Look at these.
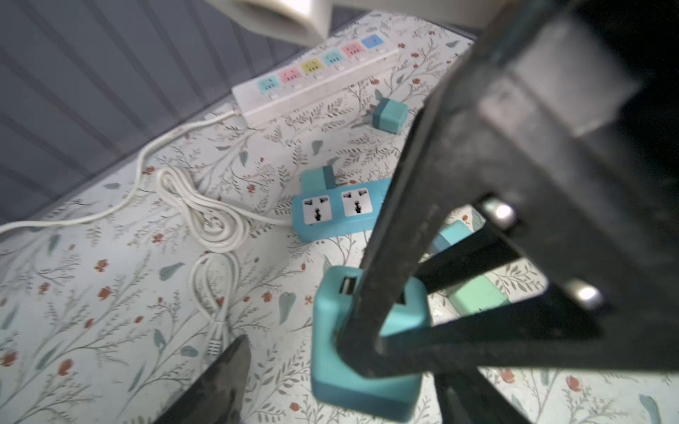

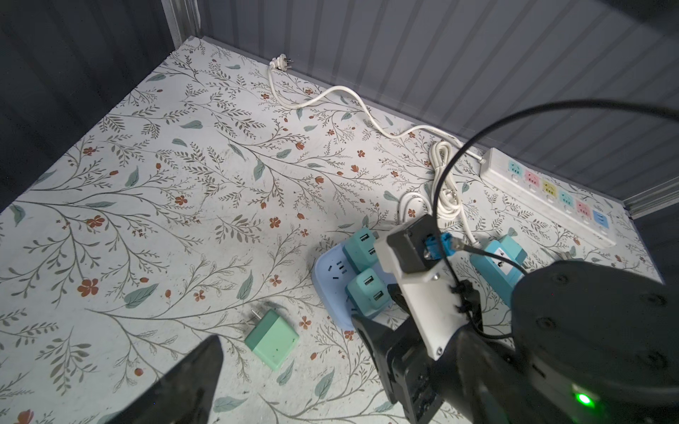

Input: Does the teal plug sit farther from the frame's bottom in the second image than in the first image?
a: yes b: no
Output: b
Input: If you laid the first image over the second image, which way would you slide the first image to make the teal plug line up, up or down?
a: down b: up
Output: a
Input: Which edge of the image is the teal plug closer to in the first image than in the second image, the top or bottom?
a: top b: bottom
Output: a
